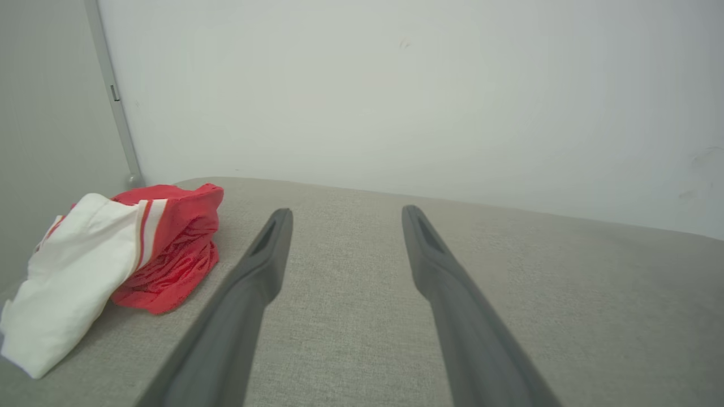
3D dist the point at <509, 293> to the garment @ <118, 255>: 36 cm
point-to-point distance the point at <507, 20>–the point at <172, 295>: 69 cm
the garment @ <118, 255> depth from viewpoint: 21 cm
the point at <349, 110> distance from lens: 62 cm
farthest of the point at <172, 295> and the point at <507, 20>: The point at <507, 20>
